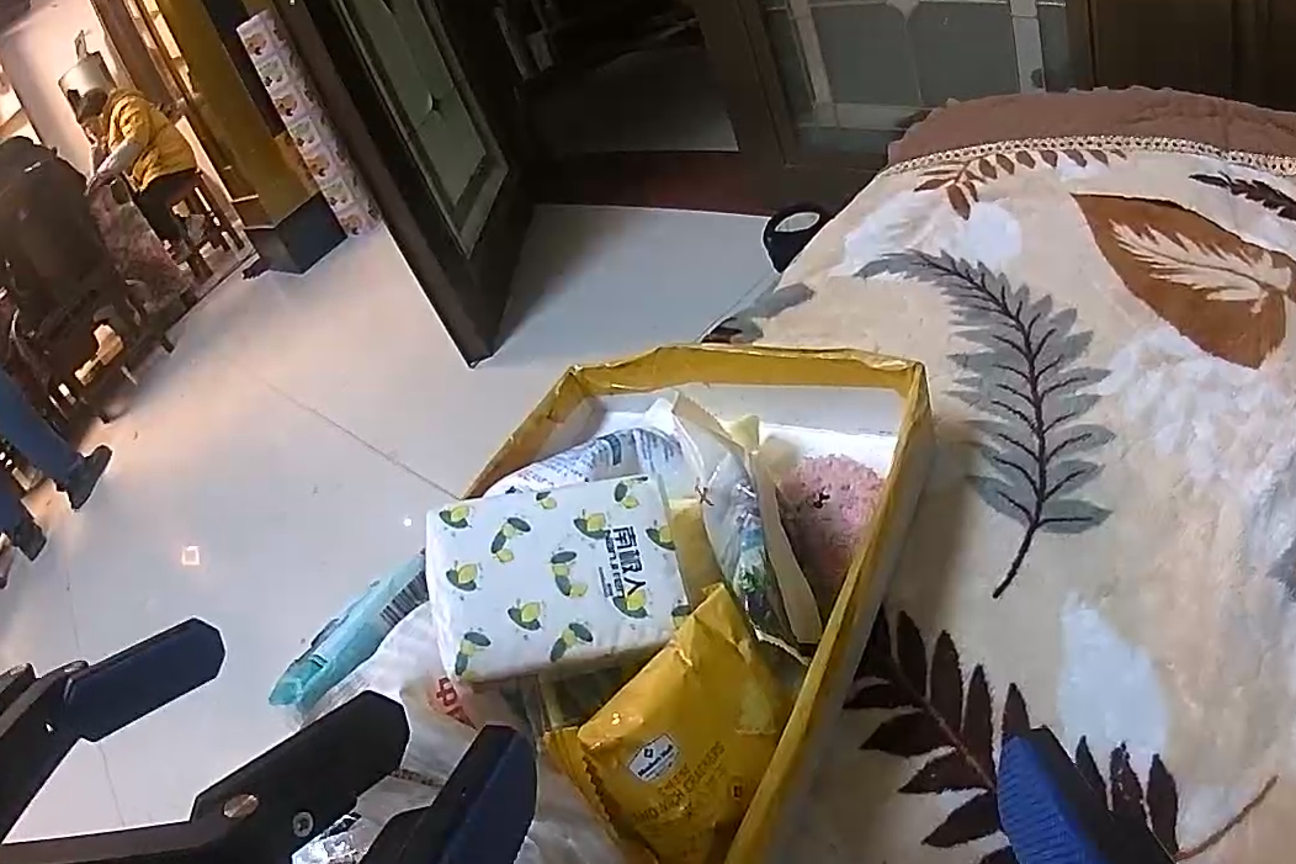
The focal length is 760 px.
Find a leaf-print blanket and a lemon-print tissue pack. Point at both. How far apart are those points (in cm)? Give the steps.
Leaf-print blanket: pixel (1235, 489), depth ≈ 25.3 cm
Lemon-print tissue pack: pixel (564, 576), depth ≈ 21.1 cm
Gap across the image ≈ 24.1 cm
Depth gap = 25.3 − 21.1 = 4.2 cm
Distance = √(gap across the image² + depth gap²) = √(24.1² + 4.2²) = 24.5 cm
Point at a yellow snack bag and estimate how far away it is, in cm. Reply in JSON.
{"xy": [691, 746], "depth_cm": 18.9}
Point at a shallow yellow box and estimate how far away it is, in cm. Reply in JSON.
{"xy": [865, 576], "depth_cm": 23.7}
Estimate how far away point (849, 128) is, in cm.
115.4
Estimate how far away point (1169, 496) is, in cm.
26.6
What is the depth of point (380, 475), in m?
1.169
